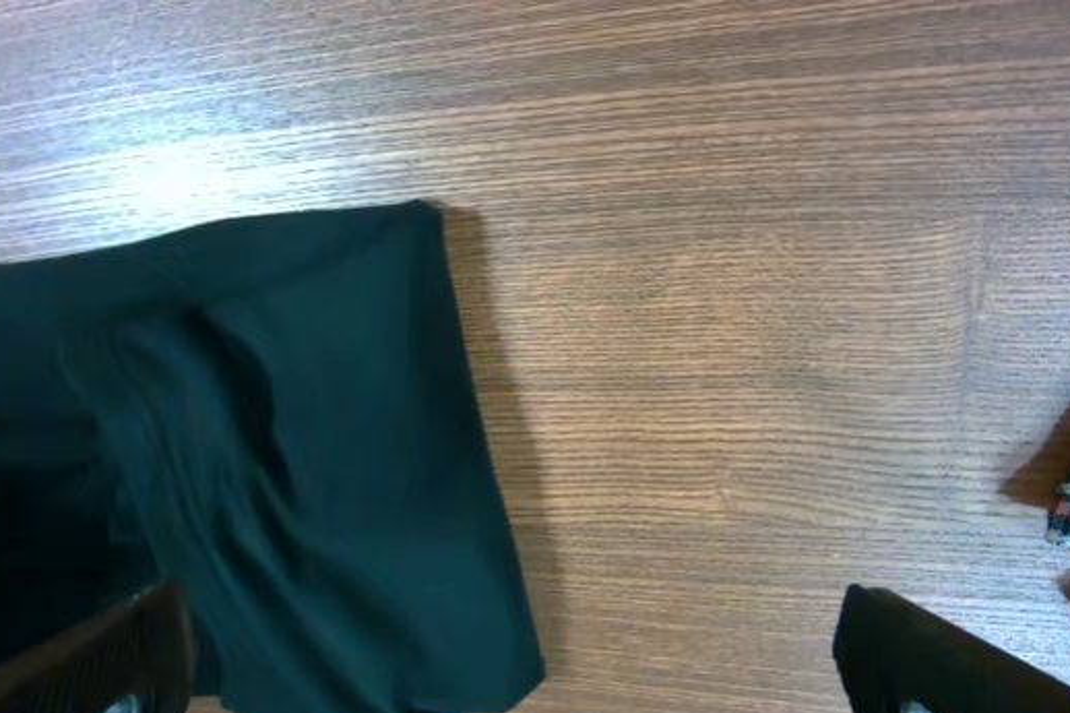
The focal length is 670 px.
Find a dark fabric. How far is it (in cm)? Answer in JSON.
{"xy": [176, 406], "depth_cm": 26.3}
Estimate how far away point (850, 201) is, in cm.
21.1
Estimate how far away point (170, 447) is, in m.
0.27
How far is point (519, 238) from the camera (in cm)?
23.4
